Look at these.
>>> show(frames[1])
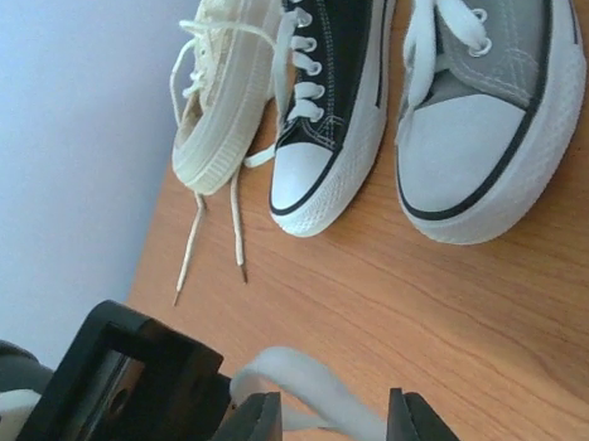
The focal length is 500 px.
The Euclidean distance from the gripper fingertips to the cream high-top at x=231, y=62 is 38.4 centimetres.
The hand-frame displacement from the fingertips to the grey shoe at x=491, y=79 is 6.1 centimetres right, 4.5 centimetres up and 13.4 centimetres forward.
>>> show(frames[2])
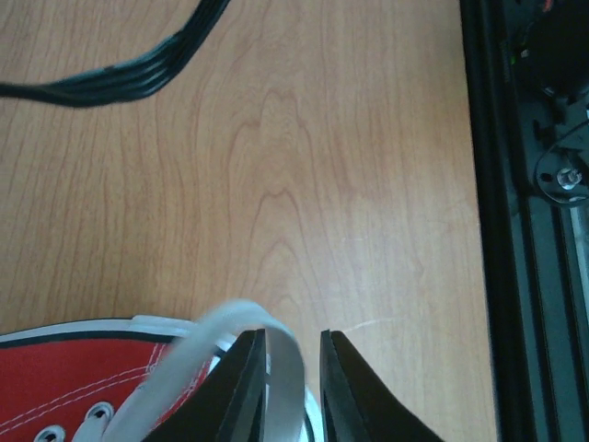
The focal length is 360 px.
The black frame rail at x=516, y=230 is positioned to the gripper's right.
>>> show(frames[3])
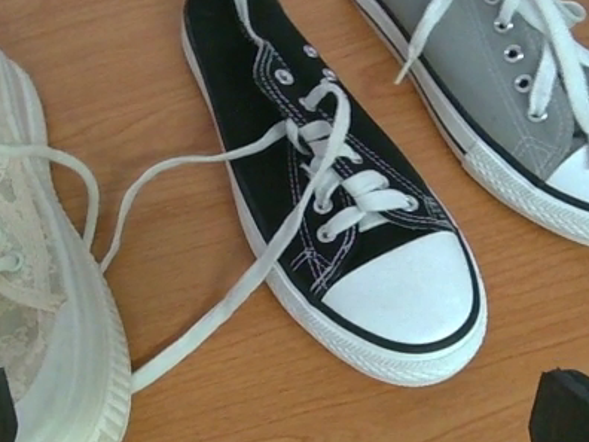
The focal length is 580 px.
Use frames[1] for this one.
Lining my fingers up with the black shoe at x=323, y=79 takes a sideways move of 0.9 centimetres left.
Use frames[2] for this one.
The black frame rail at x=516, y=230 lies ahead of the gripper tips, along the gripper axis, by 14.4 centimetres.
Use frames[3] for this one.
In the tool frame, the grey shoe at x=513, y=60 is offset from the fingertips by 12.0 centimetres right, 1.2 centimetres up and 22.0 centimetres forward.
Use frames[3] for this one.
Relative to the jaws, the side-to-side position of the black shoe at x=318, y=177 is 2.1 centimetres right.
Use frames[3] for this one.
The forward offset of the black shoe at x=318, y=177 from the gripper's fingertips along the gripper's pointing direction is 16.7 centimetres.
